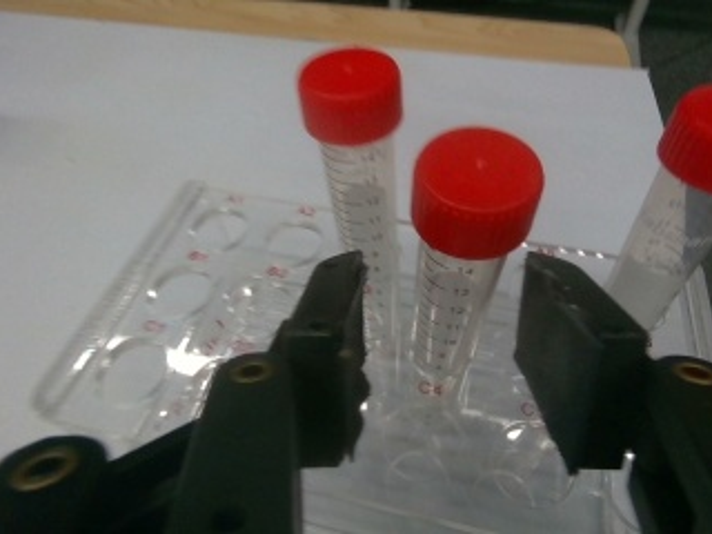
Give me the range from the camera to pixel (297, 259).
1) 0.074 meters 2) 0.143 meters
2
what depth is pixel (595, 114) at
1) 0.280 meters 2) 0.582 meters 3) 0.135 meters 4) 1.210 meters
1
Pixel (479, 381) is how far from pixel (10, 294)?
1) 0.625 meters 2) 0.122 meters 3) 0.363 meters 4) 0.211 meters
4
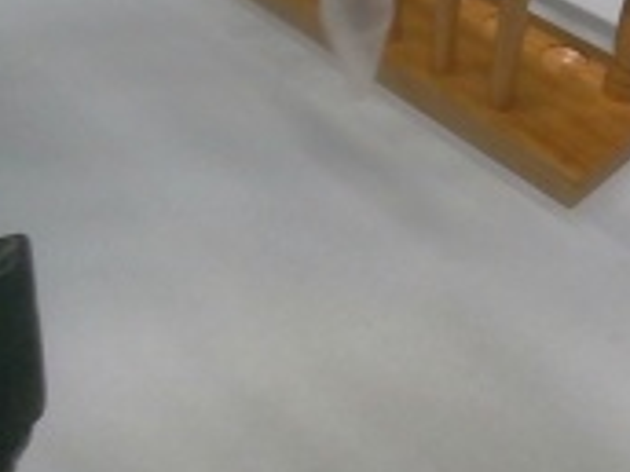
Give me the range from the camera to pixel (565, 5).
1) 0.364 meters 2) 0.528 meters
1
what depth is pixel (108, 272) at
1) 0.277 meters 2) 0.147 meters
1
Pixel (247, 415) is how far from the wooden rack at (510, 64)?
1) 0.076 meters 2) 0.300 meters 3) 0.151 meters 4) 0.597 meters
3
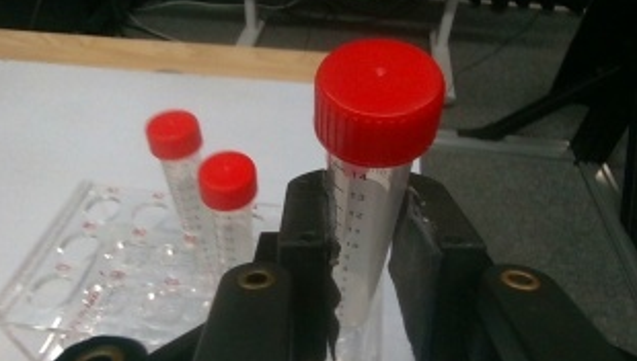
Give me the range from the camera to the red cap at (379, 99).
1) 0.055 meters 2) 0.026 meters
1
what depth is pixel (529, 279) at
1) 0.070 meters 2) 0.037 meters 3) 0.135 meters 4) 0.259 meters
1
Pixel (216, 136) is how far from the red cap at (379, 99)?
1) 0.114 meters 2) 0.194 meters 3) 0.329 meters
3
